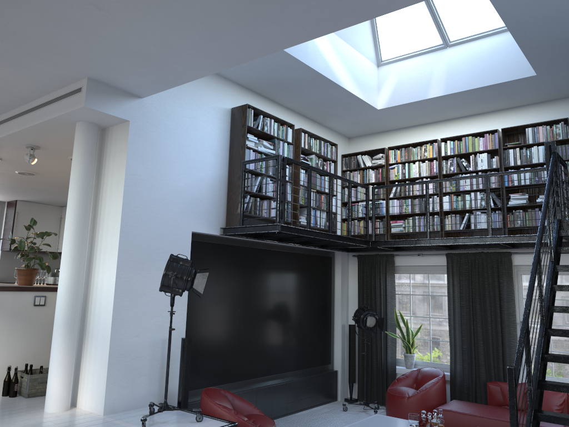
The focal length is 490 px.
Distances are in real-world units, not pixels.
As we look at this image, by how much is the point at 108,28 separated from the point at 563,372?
6832 mm

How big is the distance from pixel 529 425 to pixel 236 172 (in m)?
4.24

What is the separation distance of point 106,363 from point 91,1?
11.1ft

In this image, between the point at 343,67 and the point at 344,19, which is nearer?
the point at 344,19

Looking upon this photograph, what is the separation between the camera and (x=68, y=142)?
6.25 metres

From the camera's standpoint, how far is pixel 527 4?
4.71 m

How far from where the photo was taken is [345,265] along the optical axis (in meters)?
8.57

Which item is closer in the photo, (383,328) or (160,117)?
(160,117)

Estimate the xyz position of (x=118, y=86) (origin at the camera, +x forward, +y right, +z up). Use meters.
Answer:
(5.20, -1.75, 1.13)

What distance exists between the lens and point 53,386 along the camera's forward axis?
16.1 feet

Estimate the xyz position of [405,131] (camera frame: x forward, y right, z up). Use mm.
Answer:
(8387, 2068, 1060)

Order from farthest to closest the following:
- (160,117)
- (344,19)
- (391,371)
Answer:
1. (391,371)
2. (160,117)
3. (344,19)

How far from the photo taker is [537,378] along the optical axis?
11.5 ft

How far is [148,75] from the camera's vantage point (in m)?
4.90

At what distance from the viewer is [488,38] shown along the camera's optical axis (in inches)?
263

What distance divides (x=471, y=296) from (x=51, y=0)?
6375 mm

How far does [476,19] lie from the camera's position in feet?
21.6

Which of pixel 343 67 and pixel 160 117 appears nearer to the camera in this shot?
pixel 160 117

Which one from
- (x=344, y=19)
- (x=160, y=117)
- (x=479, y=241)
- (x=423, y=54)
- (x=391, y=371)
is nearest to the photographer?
(x=344, y=19)

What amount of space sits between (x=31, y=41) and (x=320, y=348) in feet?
19.6

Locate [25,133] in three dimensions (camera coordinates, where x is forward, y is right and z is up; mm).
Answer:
(5921, -3110, 721)

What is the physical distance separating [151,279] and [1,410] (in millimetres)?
1883

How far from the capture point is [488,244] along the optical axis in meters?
7.21
